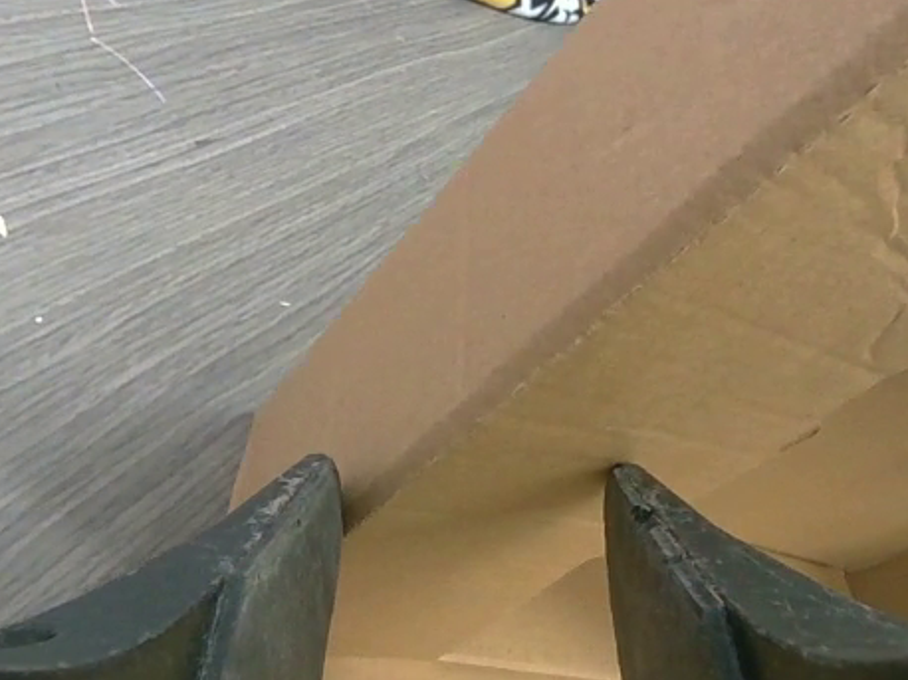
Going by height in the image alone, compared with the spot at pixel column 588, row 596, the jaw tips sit higher.
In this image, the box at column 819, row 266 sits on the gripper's right.
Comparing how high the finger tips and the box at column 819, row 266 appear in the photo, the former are lower.
